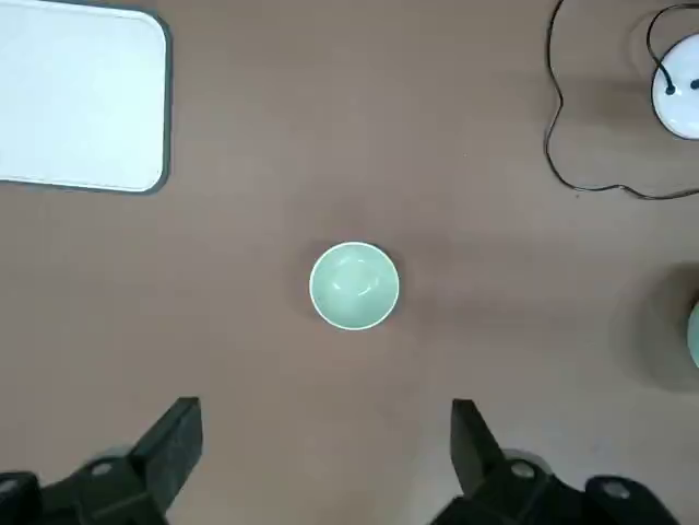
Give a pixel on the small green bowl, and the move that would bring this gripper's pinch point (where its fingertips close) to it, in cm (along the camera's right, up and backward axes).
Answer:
[355, 287], offset (1.4, 2.4, -45.2)

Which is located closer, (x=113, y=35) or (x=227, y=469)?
(x=113, y=35)

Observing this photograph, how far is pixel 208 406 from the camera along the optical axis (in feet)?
2.134

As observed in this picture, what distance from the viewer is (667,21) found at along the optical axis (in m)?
0.564

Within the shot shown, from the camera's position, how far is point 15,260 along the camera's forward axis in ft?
2.030

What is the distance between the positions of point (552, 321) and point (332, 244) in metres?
0.345

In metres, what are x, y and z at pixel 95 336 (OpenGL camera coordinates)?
(-0.386, -0.102, -0.635)

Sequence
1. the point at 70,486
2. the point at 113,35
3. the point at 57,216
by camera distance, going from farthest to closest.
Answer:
the point at 57,216 → the point at 113,35 → the point at 70,486

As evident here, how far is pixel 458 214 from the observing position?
1.988 feet

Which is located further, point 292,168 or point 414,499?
point 414,499

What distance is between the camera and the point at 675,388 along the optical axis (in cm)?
64.1

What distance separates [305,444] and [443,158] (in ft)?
1.570

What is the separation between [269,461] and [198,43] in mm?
621

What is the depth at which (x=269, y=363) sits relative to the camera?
0.640 meters

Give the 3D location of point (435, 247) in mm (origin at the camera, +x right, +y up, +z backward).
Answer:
(121, 30, -613)

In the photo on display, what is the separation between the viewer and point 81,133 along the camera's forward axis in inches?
23.11

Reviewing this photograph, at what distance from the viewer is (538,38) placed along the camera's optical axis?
57.0 centimetres

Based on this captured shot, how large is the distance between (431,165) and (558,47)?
0.758ft
